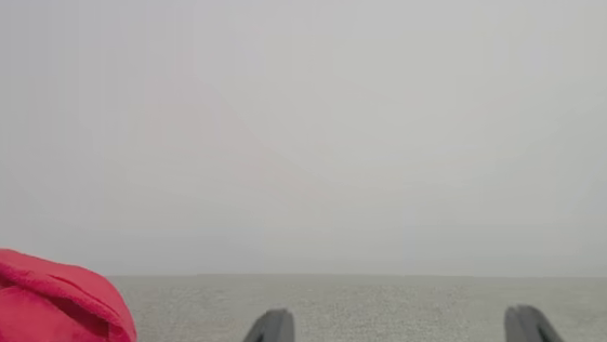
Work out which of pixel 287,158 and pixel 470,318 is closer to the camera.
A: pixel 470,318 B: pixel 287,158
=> A
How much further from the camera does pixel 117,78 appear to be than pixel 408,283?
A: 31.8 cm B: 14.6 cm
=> B
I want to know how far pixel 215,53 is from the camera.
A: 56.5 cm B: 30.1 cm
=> A
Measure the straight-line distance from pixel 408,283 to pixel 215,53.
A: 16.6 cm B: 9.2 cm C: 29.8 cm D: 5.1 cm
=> C
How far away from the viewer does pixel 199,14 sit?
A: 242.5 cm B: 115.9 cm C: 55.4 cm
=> C
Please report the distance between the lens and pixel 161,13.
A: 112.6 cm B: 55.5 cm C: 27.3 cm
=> B
